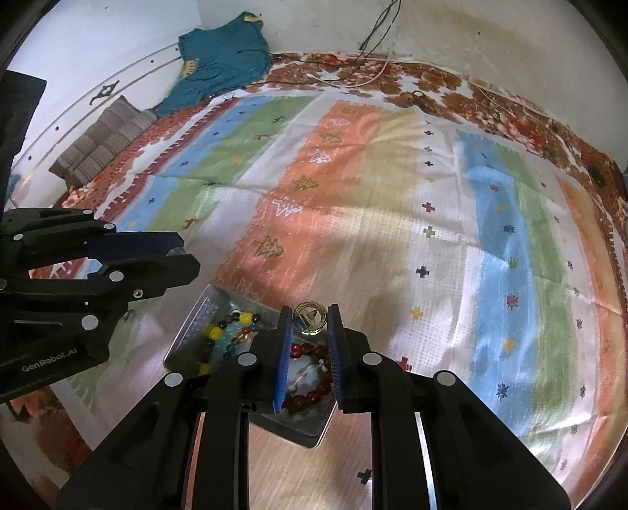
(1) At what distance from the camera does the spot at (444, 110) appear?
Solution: 509 mm
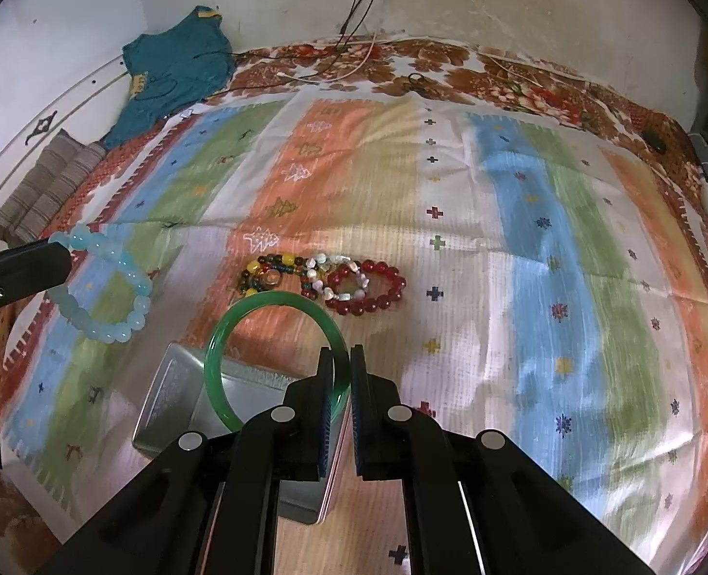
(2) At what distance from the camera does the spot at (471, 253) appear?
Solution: 287 mm
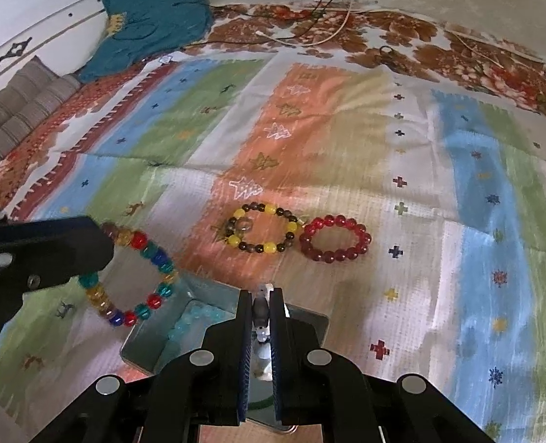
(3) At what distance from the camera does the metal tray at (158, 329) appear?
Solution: 237 mm
